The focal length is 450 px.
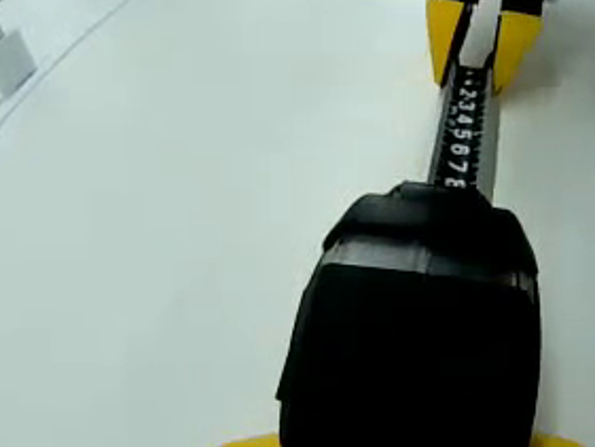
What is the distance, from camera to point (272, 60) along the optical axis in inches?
11.08

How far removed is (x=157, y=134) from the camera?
0.256 m

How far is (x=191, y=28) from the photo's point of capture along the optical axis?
0.343 meters

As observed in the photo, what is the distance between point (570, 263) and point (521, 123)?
8.6cm

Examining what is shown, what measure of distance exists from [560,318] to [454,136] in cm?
9.7

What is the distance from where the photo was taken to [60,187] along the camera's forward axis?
249mm

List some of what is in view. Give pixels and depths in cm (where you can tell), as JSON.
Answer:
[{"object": "case", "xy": [409, 361], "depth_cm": 6.2}, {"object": "white adapter", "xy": [9, 56]}]

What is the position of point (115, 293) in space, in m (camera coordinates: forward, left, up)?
(0.190, 0.084, -0.030)

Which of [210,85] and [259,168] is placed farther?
[210,85]

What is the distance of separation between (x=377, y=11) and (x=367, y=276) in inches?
11.52

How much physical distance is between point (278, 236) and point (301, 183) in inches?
1.19

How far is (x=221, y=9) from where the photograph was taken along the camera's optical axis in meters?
0.358

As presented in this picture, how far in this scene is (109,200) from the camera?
229mm

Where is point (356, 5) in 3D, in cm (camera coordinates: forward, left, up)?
(31.7, -3.8, 16.9)

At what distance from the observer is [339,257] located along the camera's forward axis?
7.1 centimetres

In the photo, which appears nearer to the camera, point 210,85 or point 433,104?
point 433,104

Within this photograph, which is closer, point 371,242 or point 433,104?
point 371,242

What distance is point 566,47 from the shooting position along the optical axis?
0.795 ft
